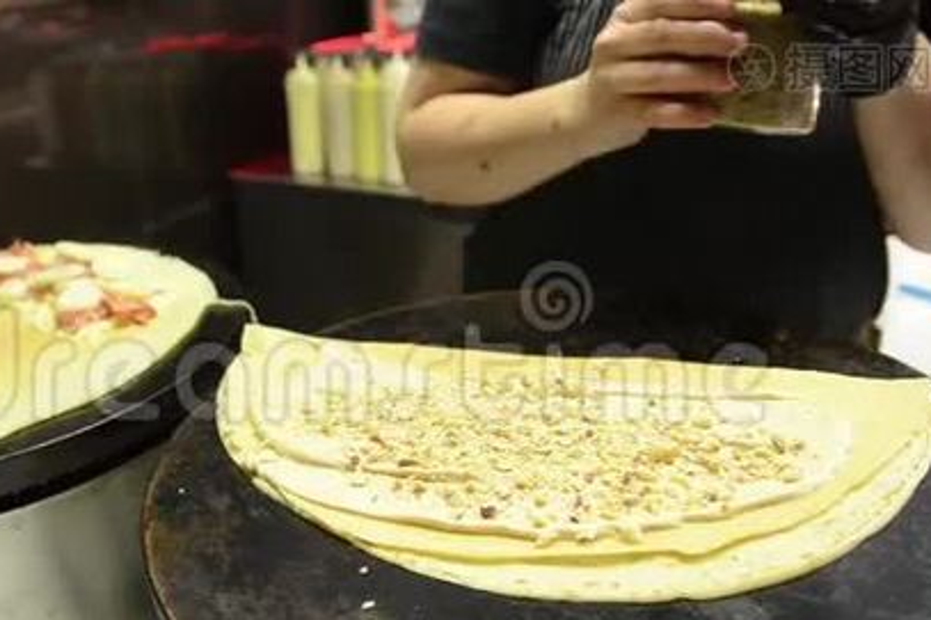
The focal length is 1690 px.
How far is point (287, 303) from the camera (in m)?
2.30
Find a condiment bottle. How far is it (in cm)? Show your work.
Location: (392, 115)
Edges: (392, 184), (394, 53)
Size in the image = √((394 − 392)² + (184 − 53)²) = 131 px
Actual size ≈ 16.1 cm
Distance from the camera = focal length × actual size ÷ size in the image = 1690 × 16.1 ÷ 131 = 207.7 cm
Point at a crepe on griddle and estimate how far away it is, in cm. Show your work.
Location: (575, 465)
Edges: (225, 438), (911, 486)
Size in the image = √((911 − 225)² + (486 − 438)²) = 688 px
Actual size ≈ 43.7 cm
Distance from the camera = focal length × actual size ÷ size in the image = 1690 × 43.7 ÷ 688 = 107.3 cm
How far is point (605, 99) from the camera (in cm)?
119.2
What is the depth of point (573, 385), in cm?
117.1
